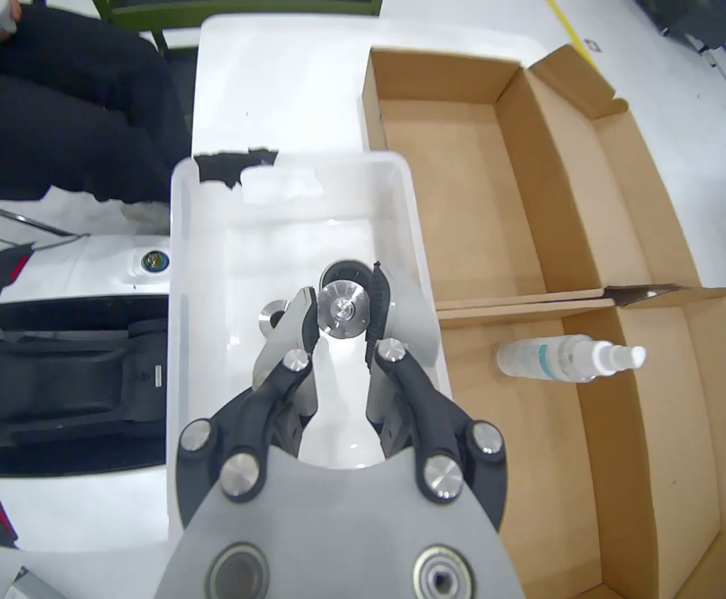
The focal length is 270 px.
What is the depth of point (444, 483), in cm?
5.4
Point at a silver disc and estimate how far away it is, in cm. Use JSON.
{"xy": [340, 311], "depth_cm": 12.4}
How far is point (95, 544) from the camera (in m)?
0.384
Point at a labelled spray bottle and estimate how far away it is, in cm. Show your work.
Position in the image: (558, 357)
Edge pixels: (570, 334), (570, 382)
Apparent size = 382 - 334 = 48 px
True size ~ 3.9 cm
Depth = focal length * true size / apparent size = 270 * 3.9 / 48 = 21.9 cm
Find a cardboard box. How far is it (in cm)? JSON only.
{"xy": [624, 454], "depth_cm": 25.1}
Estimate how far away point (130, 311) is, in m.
0.521
